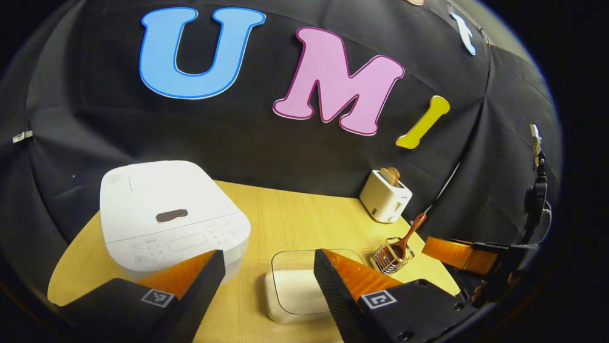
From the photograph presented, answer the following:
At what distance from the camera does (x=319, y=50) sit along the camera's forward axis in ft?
1.339

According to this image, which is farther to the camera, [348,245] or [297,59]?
[348,245]

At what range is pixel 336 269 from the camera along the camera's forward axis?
0.119m

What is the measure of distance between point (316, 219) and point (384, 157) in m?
0.367

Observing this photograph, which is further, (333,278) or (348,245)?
(348,245)

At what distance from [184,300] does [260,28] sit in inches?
21.36

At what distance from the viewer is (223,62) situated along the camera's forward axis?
37.6 cm

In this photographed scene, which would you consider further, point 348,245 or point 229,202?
point 348,245

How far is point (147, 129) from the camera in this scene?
441 millimetres

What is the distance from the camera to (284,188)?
731 mm

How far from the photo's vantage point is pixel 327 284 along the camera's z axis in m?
0.114

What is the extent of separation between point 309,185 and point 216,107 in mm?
459

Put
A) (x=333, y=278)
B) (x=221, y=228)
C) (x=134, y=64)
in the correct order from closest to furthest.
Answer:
(x=333, y=278), (x=221, y=228), (x=134, y=64)

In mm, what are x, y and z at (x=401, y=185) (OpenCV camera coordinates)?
(410, 65, 749)

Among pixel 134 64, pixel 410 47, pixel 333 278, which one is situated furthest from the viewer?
pixel 410 47

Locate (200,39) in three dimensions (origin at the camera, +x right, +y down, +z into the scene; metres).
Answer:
(-0.233, -0.367, 0.317)

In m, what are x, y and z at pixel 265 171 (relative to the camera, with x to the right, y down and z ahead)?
(-0.133, -0.001, 0.657)

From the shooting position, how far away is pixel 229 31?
1.066 ft

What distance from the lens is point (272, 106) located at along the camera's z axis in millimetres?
496

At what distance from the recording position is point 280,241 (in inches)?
19.87

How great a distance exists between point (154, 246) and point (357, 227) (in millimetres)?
649

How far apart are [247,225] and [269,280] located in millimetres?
173

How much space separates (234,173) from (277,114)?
284 millimetres
